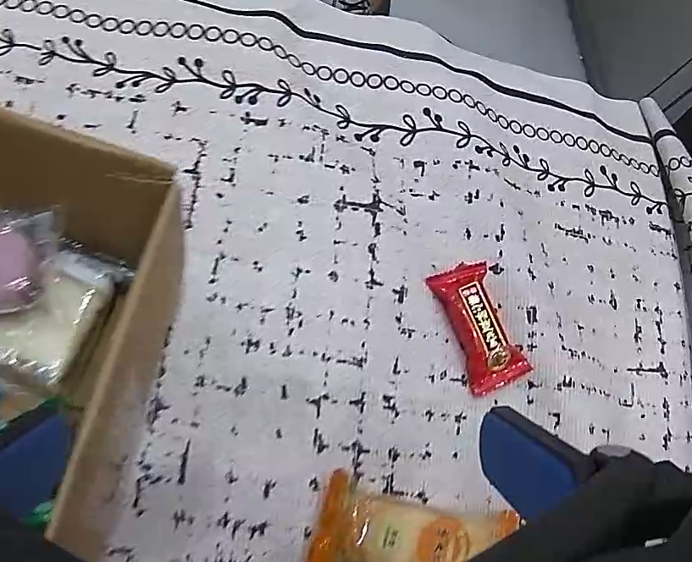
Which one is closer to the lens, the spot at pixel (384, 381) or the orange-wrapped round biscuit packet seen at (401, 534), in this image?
The orange-wrapped round biscuit packet seen at (401, 534) is nearer the lens.
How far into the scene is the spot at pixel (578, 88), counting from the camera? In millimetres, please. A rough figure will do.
Its depth is about 460 millimeters.
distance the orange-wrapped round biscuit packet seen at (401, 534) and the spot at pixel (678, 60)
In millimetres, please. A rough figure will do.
Looks like 1113 millimeters.
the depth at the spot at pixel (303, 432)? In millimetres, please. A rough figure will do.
300 millimeters.
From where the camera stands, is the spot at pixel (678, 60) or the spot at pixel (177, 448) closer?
Should be the spot at pixel (177, 448).
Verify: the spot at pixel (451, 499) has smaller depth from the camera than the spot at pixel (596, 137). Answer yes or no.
yes
